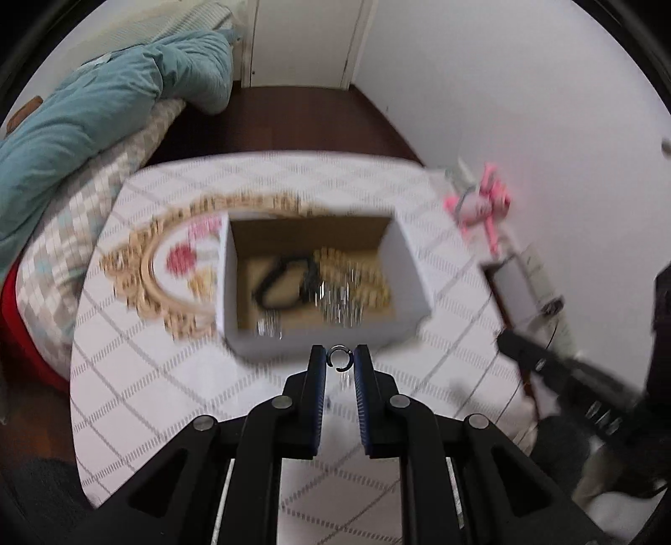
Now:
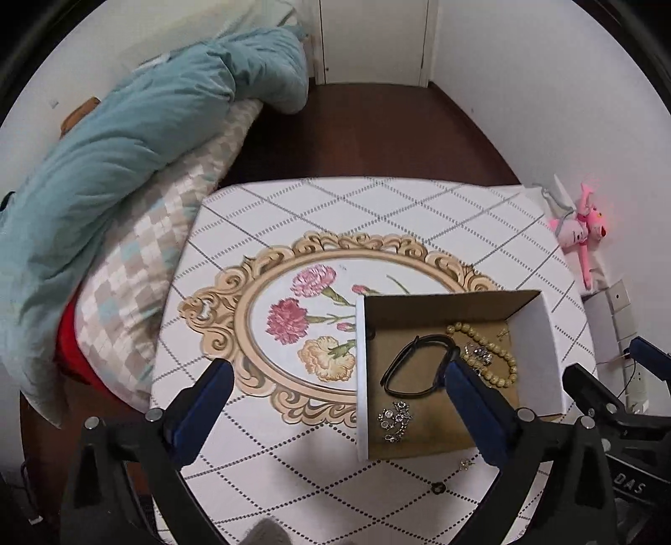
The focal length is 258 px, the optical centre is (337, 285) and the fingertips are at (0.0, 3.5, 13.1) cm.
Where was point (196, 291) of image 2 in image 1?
[114, 247]
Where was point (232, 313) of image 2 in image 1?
[139, 260]
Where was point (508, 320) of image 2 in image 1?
[377, 249]
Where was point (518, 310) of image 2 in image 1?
[381, 237]
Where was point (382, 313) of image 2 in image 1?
[250, 239]
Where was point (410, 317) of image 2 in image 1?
[277, 242]
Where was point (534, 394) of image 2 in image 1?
[406, 307]
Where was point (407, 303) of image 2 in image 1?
[267, 226]
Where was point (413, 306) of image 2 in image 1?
[274, 229]
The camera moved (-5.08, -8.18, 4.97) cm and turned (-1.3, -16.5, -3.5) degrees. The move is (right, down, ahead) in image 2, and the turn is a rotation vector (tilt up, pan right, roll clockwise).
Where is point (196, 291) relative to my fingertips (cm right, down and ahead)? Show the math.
Same point in image 1: (114, 247)
Lens distortion: too large to triangulate
Depth ≈ 27.7 cm
Right of the camera ≈ -17.0 cm
Down from the camera ≈ 0.8 cm
Offset = (right, down, depth) − fingertips = (-17.0, 0.8, 27.7) − (0.0, 3.5, 13.1) = (-17.0, -2.7, 14.6) cm
Between the fingers? no
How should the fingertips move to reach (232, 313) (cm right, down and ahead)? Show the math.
Same point in image 1: (139, 260)
Lens distortion: too large to triangulate
Depth ≈ 26.4 cm
Right of the camera ≈ -11.5 cm
Down from the camera ≈ 3.1 cm
Offset = (right, down, depth) − fingertips = (-11.5, 3.1, 26.4) − (0.0, 3.5, 13.1) = (-11.5, -0.4, 13.3) cm
Between the fingers? no
